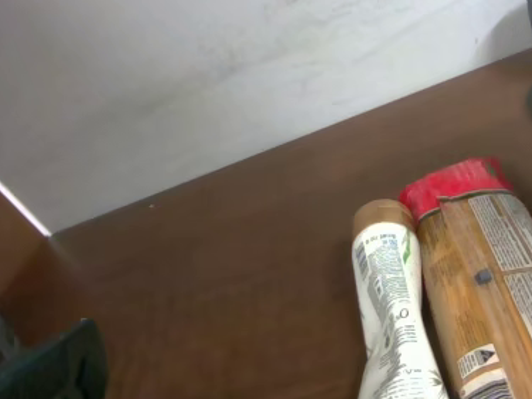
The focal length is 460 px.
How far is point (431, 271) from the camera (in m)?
0.295
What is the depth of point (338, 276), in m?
0.372
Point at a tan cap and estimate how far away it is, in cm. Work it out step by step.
Pixel: (383, 209)
Edges: (353, 219), (410, 213)
Size in pixels = sqrt((410 - 353)^2 + (219 - 213)^2) = 57 px
Real size: about 4.0 cm
Distance = focal length * real size / size in pixels = 460 * 4.0 / 57 = 32.3 cm
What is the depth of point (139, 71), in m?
0.593
